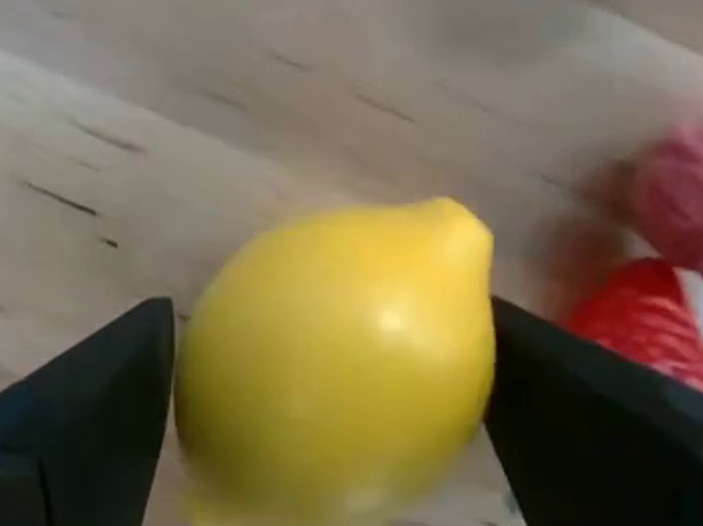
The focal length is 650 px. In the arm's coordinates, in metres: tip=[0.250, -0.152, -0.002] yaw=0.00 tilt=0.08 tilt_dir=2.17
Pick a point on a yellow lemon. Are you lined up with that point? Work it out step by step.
Yellow lemon: at (337, 359)
Spot straight below the gripper: (329, 325)
Offset right in the picture ≈ -0.001 m
Offset up in the picture ≈ 0.010 m (measured in the arm's xy plane; from this camera angle, the point appears below the landing spot)
Picture right, in the arm's axes = (cos(yaw), sin(yaw)) = (cos(0.00), sin(0.00)) = (1.000, 0.000)
Picture up, in the arm's axes = (-sin(yaw), cos(yaw)) = (0.000, 1.000)
Move = offset right × picture right + offset up × picture up = -0.001 × (1.000, 0.000) + 0.010 × (0.000, 1.000) = (-0.001, 0.010) m
New position = tip + move = (0.250, -0.152) + (-0.001, 0.010) = (0.249, -0.142) m
Distance to move = √((-0.001)² + 0.010²) = 0.010 m
Lined up (within 0.02 m)? 0.010 < 0.02, so yes
